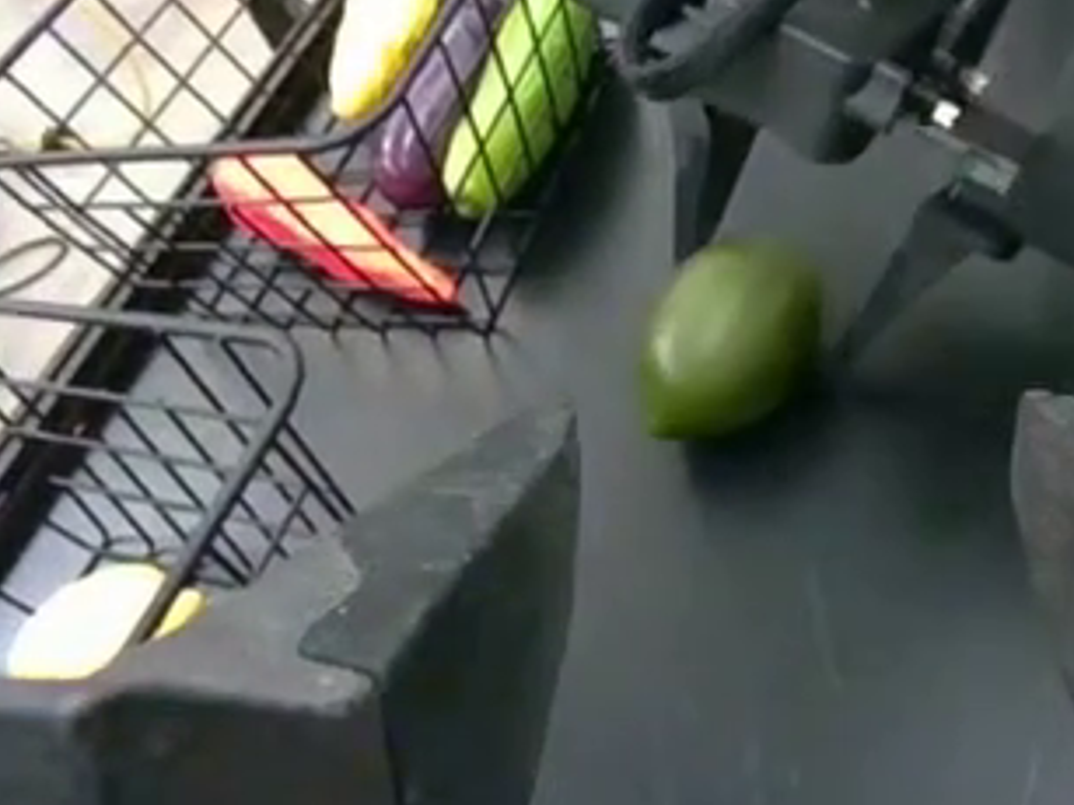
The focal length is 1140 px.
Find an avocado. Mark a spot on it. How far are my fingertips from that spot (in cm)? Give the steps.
Where the fingertips would meet: pixel (804, 440), depth ≈ 11.0 cm
Avocado: pixel (732, 341), depth ≈ 35.3 cm
Ahead = object depth − fingertip depth = 35.3 − 11.0 = 24.3 cm
Right of the fingertips ≈ 0.0 cm
Down from the fingertips ≈ 1.2 cm
Distance = √(ahead² + right² + down²) = √(24.3² + 0.0² + 1.2²) = 24.3 cm
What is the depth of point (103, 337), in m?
0.494
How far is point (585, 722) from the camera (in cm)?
32.1
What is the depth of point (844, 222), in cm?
42.2
